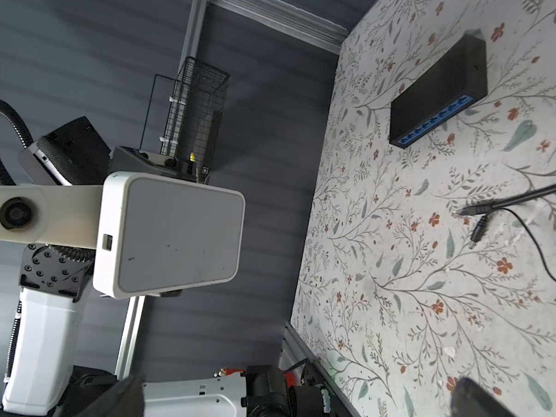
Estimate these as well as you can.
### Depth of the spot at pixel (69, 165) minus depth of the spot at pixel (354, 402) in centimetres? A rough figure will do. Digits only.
-14

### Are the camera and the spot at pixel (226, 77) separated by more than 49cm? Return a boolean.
true

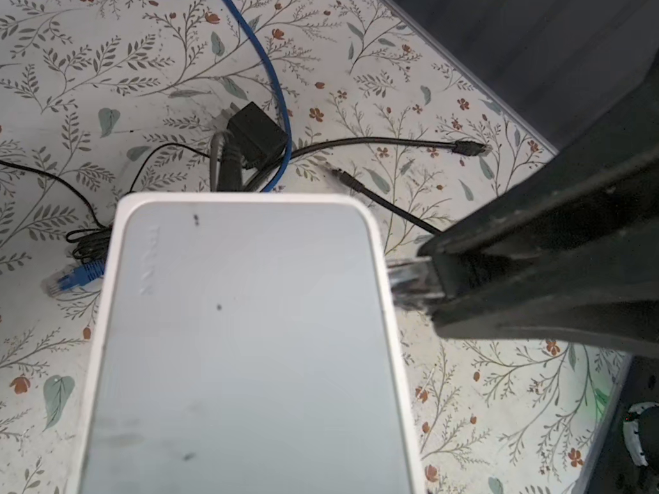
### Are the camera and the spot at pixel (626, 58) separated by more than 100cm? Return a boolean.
false

